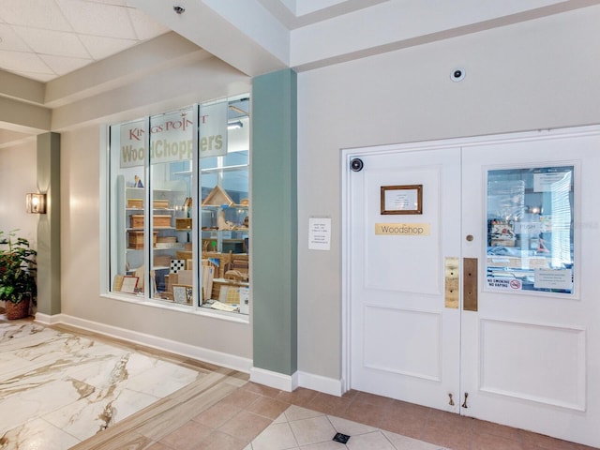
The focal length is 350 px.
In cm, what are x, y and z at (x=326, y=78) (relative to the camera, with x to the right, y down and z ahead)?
(22, -123, 291)

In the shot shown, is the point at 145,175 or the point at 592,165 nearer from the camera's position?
the point at 592,165

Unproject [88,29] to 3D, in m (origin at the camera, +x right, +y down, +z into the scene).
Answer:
(-1.98, -1.83, 3.26)

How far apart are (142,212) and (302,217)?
8.30ft

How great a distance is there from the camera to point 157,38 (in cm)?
345

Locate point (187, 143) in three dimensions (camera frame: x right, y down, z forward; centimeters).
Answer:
(-127, -91, 391)

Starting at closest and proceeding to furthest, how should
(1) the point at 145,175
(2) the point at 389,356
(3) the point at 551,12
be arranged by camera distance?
(3) the point at 551,12
(2) the point at 389,356
(1) the point at 145,175

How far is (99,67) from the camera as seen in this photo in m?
3.96

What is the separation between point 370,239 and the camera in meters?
2.88

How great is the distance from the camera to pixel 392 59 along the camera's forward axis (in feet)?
8.70

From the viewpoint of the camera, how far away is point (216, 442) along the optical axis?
2268 millimetres

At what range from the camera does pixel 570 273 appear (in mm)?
2244

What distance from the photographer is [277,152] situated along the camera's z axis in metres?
2.98

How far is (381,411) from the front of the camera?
2605mm

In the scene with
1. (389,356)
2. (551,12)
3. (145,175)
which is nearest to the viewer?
(551,12)

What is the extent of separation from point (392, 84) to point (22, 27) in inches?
133

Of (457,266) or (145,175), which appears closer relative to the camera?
(457,266)

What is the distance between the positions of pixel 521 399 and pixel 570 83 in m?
2.07

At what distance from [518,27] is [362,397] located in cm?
288

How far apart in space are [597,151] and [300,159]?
2.04m

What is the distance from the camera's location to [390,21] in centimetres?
253

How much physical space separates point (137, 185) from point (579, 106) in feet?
14.8
